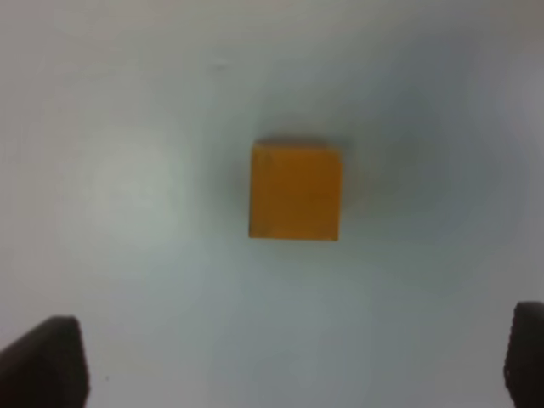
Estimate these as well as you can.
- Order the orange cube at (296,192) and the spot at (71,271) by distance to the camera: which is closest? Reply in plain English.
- The orange cube at (296,192) is closer.
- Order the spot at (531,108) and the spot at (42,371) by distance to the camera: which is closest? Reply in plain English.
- The spot at (42,371) is closer.
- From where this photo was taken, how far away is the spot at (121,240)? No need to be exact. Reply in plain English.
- The depth is 26 cm.
